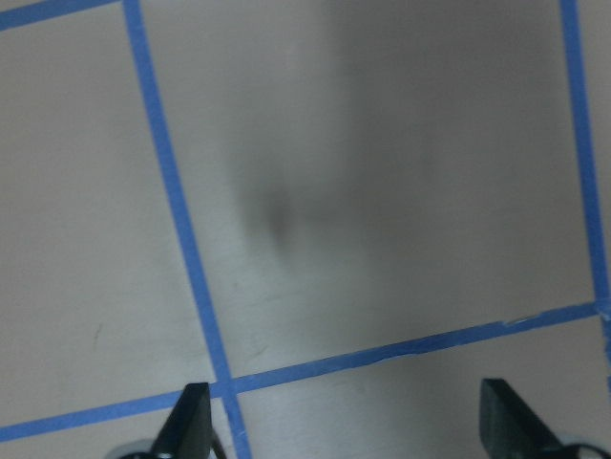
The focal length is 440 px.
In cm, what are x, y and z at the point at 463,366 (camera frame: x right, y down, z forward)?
(9.7, 8.4, 27.6)

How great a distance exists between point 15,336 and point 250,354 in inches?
5.75

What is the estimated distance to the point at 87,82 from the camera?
0.252 meters

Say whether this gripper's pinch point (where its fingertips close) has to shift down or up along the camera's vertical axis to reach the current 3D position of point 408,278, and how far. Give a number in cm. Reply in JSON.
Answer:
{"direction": "up", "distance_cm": 2.9}

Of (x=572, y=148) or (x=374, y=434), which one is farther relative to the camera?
(x=374, y=434)

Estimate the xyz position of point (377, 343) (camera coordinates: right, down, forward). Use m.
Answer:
(0.043, 0.070, 0.274)

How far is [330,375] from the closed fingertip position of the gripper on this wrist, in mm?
121

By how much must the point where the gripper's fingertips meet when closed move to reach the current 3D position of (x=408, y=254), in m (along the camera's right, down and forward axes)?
(0.048, -0.043, 0.107)

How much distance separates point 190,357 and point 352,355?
0.331 ft

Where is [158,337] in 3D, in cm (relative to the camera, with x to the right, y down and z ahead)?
(-9.2, 6.5, 27.4)

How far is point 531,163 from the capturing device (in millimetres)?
259

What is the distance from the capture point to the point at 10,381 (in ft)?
0.910

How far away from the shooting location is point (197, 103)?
254mm

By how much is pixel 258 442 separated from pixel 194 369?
0.063 metres

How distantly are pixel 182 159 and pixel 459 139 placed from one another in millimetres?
162

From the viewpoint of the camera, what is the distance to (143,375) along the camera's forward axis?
0.909 feet

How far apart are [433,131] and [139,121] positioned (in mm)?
170

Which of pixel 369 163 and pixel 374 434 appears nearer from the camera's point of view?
pixel 369 163

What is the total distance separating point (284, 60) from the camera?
0.251 m

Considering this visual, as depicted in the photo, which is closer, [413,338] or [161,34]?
[161,34]

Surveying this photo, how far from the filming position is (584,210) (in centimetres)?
26.3

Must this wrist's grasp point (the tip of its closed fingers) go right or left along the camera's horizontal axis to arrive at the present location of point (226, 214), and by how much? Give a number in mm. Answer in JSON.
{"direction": "left", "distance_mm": 61}

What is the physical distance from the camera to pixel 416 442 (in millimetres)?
284

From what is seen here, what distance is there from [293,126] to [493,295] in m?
0.157

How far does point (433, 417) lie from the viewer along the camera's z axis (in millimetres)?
281
